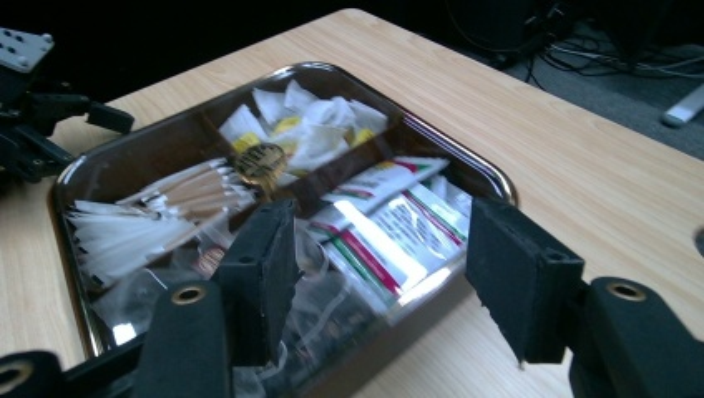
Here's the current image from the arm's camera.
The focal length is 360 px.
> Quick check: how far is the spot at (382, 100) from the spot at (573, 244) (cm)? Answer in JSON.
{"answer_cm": 18.8}
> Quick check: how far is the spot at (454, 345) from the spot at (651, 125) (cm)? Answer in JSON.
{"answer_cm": 159.7}
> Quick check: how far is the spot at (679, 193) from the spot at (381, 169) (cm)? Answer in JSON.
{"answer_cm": 25.1}
